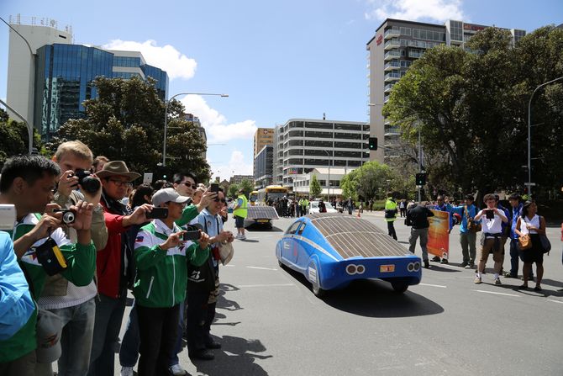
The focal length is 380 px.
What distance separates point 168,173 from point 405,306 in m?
21.7

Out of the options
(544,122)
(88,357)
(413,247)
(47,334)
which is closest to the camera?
(47,334)

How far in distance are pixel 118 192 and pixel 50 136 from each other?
8999 cm

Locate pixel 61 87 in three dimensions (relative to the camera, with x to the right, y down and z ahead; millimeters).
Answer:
(-44311, -20334, 76812)

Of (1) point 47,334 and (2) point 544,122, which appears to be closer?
(1) point 47,334

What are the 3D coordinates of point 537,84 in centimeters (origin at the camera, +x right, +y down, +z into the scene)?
(2100, -848, 3127)

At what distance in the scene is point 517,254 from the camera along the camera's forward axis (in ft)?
28.5

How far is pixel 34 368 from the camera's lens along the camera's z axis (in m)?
1.88

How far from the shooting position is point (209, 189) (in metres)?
4.11

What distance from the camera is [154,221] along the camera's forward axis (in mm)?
3262

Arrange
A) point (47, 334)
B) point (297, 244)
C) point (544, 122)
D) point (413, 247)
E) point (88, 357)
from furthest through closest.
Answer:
1. point (544, 122)
2. point (413, 247)
3. point (297, 244)
4. point (88, 357)
5. point (47, 334)

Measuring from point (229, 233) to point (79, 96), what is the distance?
86.9 m

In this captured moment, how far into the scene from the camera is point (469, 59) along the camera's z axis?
32.8 m

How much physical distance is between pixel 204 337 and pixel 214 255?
3.08 ft

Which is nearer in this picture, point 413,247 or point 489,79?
point 413,247

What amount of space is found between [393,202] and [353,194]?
54023 millimetres

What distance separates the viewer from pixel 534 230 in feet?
25.2

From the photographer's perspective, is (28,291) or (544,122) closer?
(28,291)

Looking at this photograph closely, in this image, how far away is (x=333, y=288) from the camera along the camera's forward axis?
612 centimetres

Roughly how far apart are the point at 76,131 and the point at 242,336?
1194 inches

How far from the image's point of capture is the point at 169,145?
3284cm

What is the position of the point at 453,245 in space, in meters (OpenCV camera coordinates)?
(6.82, 2.27, 15.12)

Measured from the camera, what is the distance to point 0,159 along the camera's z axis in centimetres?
3581
